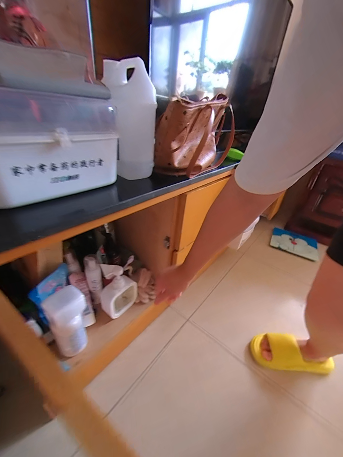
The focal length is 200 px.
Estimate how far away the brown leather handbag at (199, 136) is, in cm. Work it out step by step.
Endpoints: (189, 99), (189, 178)
Physical size ≈ 22.4 cm
Apparent size = 178 - 99 = 79 px
Depth = focal length × physical size / apparent size = 200 × 22.4 / 79 = 56.7 cm
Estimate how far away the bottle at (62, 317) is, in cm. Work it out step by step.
Endpoints: (58, 290), (82, 351)
Physical size ≈ 16.9 cm
Apparent size = √((82 - 58)² + (351 - 290)²) = 66 px
Depth = focal length × physical size / apparent size = 200 × 16.9 / 66 = 51.2 cm
